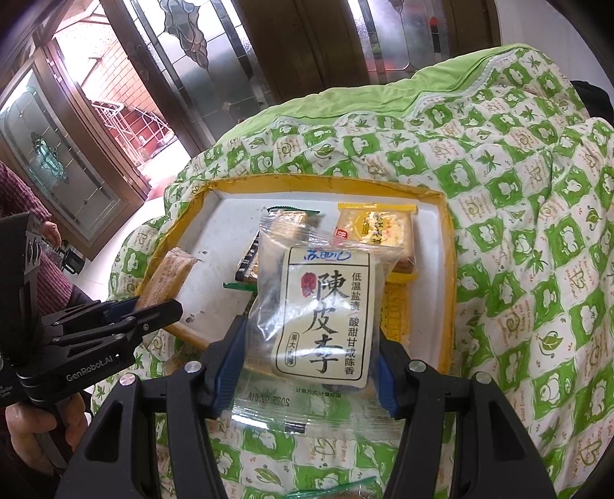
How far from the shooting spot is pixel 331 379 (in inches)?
3.35

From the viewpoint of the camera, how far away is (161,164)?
2167 millimetres

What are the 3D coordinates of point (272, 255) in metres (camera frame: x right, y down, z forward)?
(-0.016, -0.001, 0.115)

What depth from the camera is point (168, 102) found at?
90.2cm

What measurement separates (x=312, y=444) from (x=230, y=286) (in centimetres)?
15.9

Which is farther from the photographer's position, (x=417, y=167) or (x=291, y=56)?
(x=291, y=56)

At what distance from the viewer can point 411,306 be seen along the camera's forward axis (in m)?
0.18

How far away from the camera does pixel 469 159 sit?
19.8cm

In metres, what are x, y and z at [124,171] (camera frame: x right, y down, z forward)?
(-1.485, -0.712, 1.426)

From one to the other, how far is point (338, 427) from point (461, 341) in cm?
12.2

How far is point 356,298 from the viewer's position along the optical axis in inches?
3.68

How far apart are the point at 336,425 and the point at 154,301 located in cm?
17.7

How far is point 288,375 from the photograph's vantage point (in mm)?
91

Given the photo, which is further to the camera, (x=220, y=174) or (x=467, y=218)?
(x=220, y=174)

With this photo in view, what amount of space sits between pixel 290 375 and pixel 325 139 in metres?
0.27

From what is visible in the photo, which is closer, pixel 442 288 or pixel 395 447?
pixel 395 447

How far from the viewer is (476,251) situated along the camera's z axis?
7.27 inches
